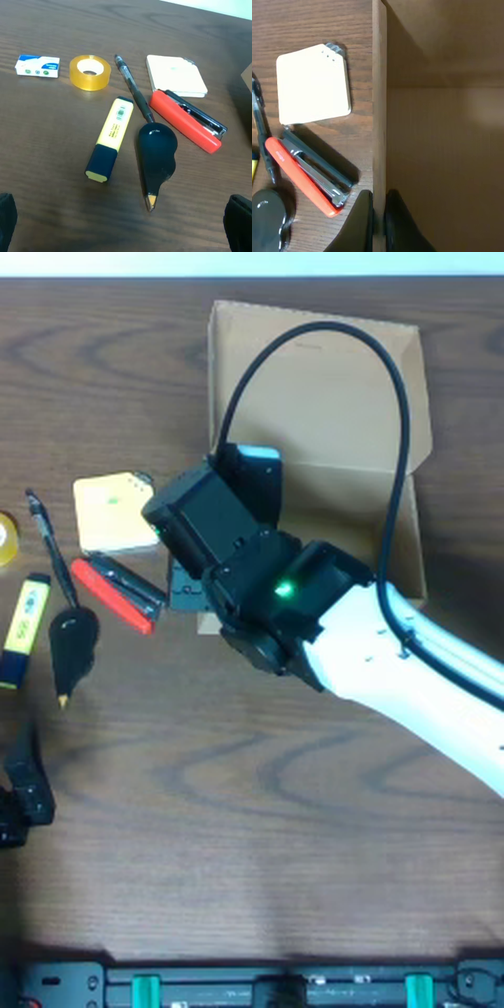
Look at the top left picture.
The width of the white eraser at (38, 66) is 3 centimeters.
The true length of the white eraser at (38, 66), not its pixel size, is 5 centimeters.
Ranking the yellow highlighter at (111, 139) and the white eraser at (38, 66) by depth, the farther comes out as the white eraser.
The distance between the lens and the red-and-black stapler at (187, 120) is 27 centimeters.
